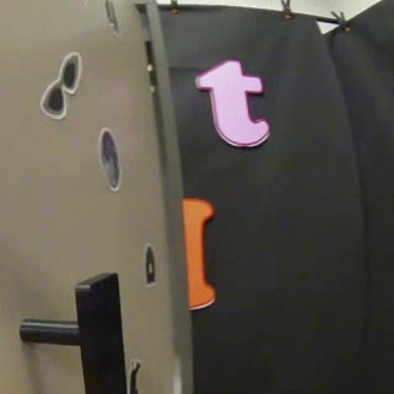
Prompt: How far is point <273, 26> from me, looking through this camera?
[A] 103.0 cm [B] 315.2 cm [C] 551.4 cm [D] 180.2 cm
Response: [A]

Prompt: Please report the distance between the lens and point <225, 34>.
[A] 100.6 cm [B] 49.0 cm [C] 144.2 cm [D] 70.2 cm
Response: [A]

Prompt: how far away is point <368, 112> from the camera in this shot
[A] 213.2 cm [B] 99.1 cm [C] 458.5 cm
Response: [B]

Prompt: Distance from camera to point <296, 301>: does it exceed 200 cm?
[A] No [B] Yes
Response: [A]

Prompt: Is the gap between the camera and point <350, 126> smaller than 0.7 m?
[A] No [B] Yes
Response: [A]

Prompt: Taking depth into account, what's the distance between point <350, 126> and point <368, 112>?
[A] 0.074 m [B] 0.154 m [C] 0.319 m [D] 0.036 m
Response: [A]

